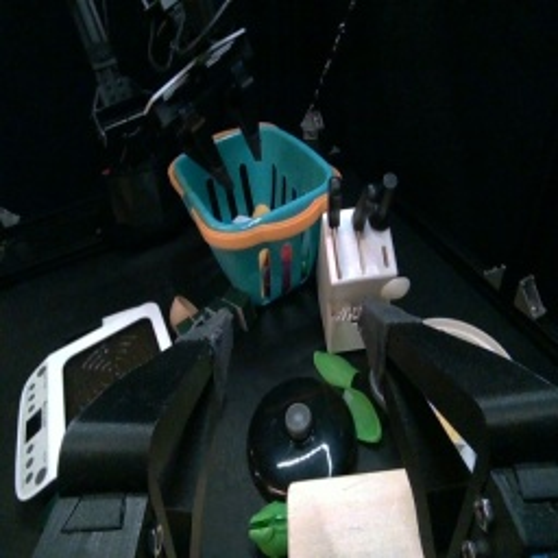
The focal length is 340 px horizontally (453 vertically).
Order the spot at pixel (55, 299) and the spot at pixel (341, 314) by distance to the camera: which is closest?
The spot at pixel (341, 314).

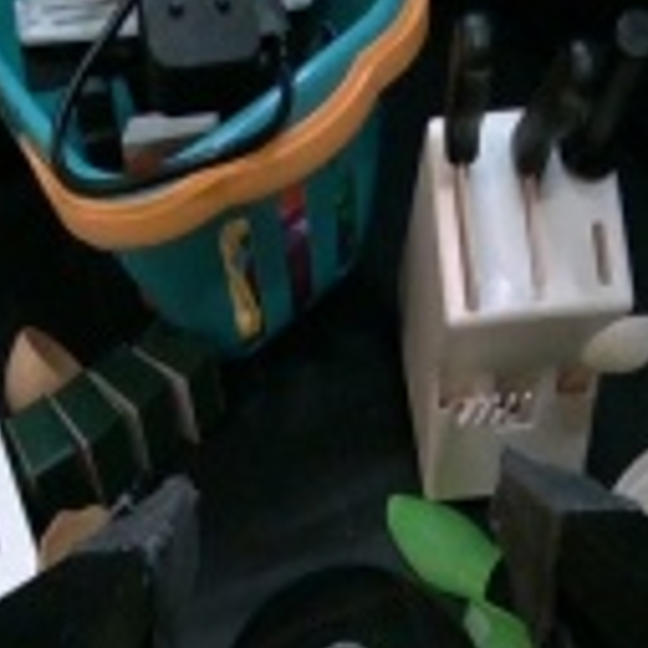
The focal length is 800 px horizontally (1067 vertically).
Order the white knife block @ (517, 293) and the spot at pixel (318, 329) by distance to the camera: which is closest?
The white knife block @ (517, 293).

